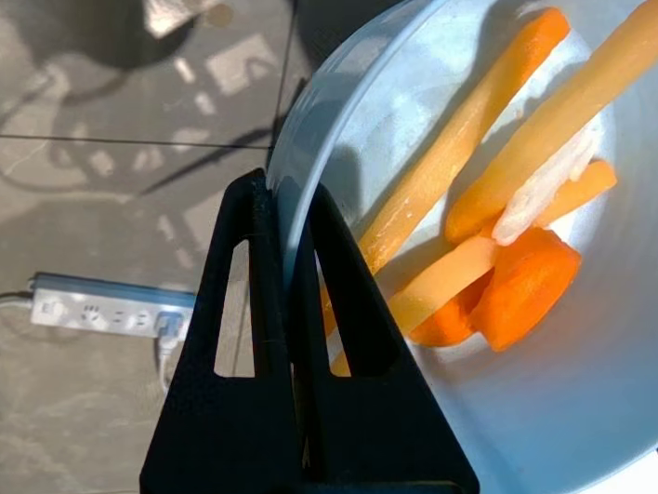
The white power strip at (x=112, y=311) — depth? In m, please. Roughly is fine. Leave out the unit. 0.72
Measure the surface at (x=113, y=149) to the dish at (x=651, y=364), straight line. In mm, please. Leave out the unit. 594
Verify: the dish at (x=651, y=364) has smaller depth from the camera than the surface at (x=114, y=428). yes
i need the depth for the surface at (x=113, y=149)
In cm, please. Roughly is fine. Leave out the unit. 65
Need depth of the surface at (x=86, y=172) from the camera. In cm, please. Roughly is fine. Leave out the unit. 65
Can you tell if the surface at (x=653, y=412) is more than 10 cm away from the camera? yes
